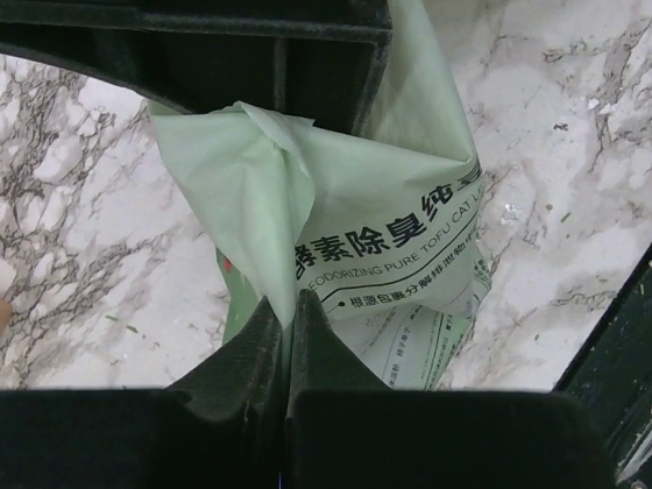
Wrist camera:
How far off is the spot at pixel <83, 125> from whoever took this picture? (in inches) By my estimate, the spot at pixel <83, 125> is 13.4in from the camera.
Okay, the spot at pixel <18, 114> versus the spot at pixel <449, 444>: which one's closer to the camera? Of the spot at pixel <18, 114> and the spot at pixel <449, 444>, the lower depth value goes to the spot at pixel <449, 444>.
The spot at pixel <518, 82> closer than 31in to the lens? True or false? true
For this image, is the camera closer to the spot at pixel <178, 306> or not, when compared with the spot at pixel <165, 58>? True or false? false
